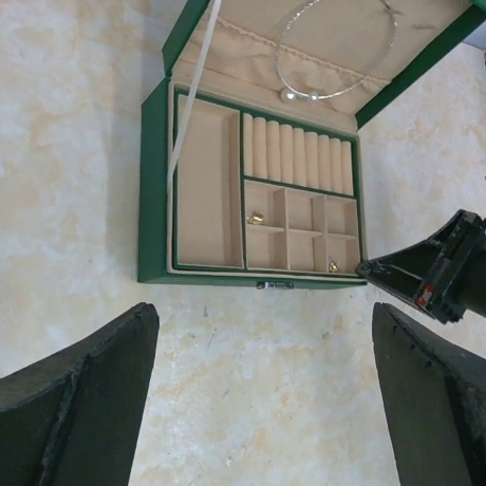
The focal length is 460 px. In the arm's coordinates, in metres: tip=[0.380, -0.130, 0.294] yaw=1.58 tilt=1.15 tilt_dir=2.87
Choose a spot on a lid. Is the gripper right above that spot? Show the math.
Lid: pixel (340, 32)
Where the gripper would land: (85, 332)
Error right in the image ≈ 0.165 m
Error up in the image ≈ 0.260 m
Image right, in the arm's axes = (cos(yaw), sin(yaw)) = (cos(1.58), sin(1.58)) = (-0.009, 1.000)
Image up, in the arm's axes = (-sin(yaw), cos(yaw)) = (-1.000, -0.009)
Move = error right × image right + error up × image up = 0.165 × (-0.009, 1.000) + 0.260 × (-1.000, -0.009) = (-0.261, 0.163) m
Goal = tip + move = (0.380, -0.130) + (-0.261, 0.163) = (0.119, 0.033) m
Distance to move = √((-0.261)² + 0.163²) = 0.308 m
Lined up (within 0.02 m)? 0.308 ≥ 0.02, so no
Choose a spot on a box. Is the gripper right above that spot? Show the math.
Box: pixel (254, 224)
Where the gripper would land: (85, 332)
Error right in the image ≈ 0.132 m
Error up in the image ≈ 0.101 m
Image right, in the arm's axes = (cos(yaw), sin(yaw)) = (cos(1.58), sin(1.58)) = (-0.009, 1.000)
Image up, in the arm's axes = (-sin(yaw), cos(yaw)) = (-1.000, -0.009)
Move = error right × image right + error up × image up = 0.132 × (-0.009, 1.000) + 0.101 × (-1.000, -0.009) = (-0.102, 0.131) m
Goal = tip + move = (0.380, -0.130) + (-0.102, 0.131) = (0.278, 0.001) m
Distance to move = √((-0.102)² + 0.131²) = 0.166 m
Lined up (within 0.02 m)? 0.166 ≥ 0.02, so no
